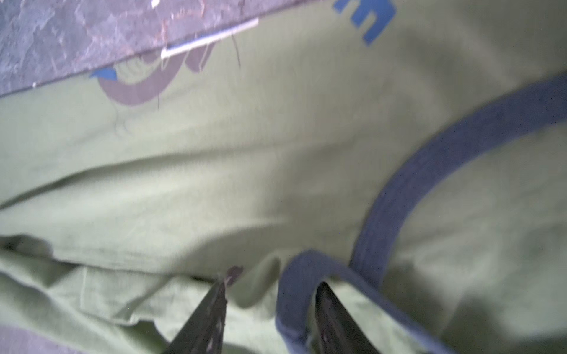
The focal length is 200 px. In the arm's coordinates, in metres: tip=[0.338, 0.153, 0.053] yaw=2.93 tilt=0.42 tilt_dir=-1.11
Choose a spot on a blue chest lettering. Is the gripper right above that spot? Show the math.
Blue chest lettering: pixel (381, 18)
Spot straight below the gripper: (283, 253)
Offset right in the image ≈ 0.048 m
Offset up in the image ≈ 0.122 m
Image right, in the arm's axes = (cos(yaw), sin(yaw)) = (cos(2.93), sin(2.93)) = (-0.978, 0.210)
Image up, in the arm's axes = (-sin(yaw), cos(yaw)) = (-0.210, -0.978)
Move = offset right × image right + offset up × image up = 0.048 × (-0.978, 0.210) + 0.122 × (-0.210, -0.978) = (-0.073, -0.109) m
Target = tip + move = (0.338, 0.153) + (-0.073, -0.109) = (0.265, 0.044) m
Length of the move = √((-0.073)² + (-0.109)²) = 0.131 m
Lined up (within 0.02 m)? 0.131 ≥ 0.02, so no
